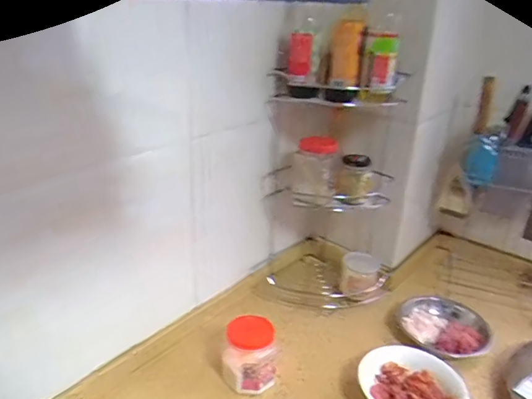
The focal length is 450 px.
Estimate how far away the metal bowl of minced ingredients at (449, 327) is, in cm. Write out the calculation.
Endpoints: (397, 309), (490, 347)
Real size: about 23.0 cm
Size in pixels = sqrt((490 - 397)^2 + (347 - 309)^2) = 100 px
Depth = focal length * real size / size in pixels = 450 * 23.0 / 100 = 103.5 cm
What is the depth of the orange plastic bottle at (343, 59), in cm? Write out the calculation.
Endpoints: (350, 18), (340, 102)
Real size: about 17.0 cm
Size in pixels = sqrt((350 - 340)^2 + (102 - 18)^2) = 85 px
Depth = focal length * real size / size in pixels = 450 * 17.0 / 85 = 90.0 cm
